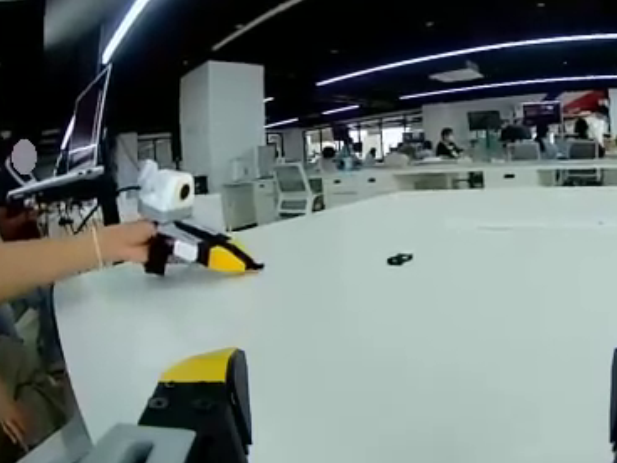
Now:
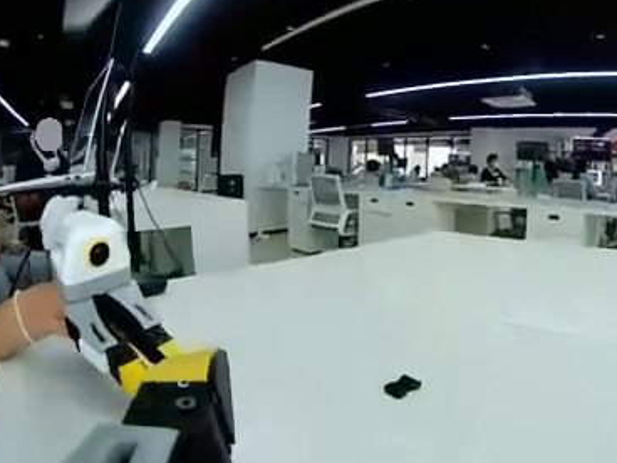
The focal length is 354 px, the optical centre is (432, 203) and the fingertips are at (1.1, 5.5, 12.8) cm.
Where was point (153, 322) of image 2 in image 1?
[217, 232]
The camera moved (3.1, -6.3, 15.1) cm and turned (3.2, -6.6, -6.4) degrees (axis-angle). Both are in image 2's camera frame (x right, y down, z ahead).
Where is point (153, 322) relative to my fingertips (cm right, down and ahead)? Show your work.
Match in image 1: (217, 232)
Lens distortion: too large to triangulate
Depth by eye ≈ 21.4 cm
Right of the camera ≈ -23.2 cm
Down from the camera ≈ 10.0 cm
From the fingertips = (right, down, depth) − fingertips = (-23.2, 10.0, 21.4) − (1.1, 5.5, 12.8) = (-24.3, 4.5, 8.6) cm
If I closed now, would that point be between the fingertips? no
